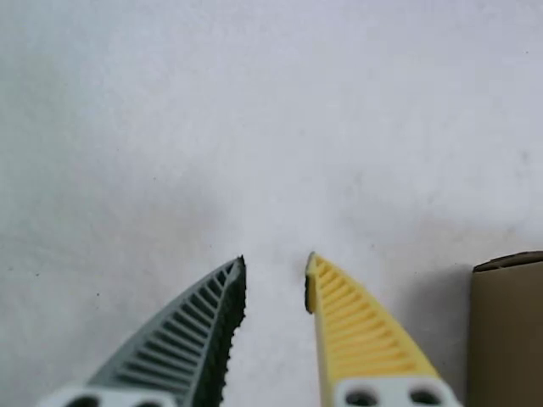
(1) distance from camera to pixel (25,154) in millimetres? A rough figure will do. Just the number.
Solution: 187
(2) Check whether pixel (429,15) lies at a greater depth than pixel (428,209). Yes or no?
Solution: yes
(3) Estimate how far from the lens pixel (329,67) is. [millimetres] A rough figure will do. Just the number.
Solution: 220
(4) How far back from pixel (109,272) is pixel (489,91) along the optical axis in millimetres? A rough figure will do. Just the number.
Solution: 50
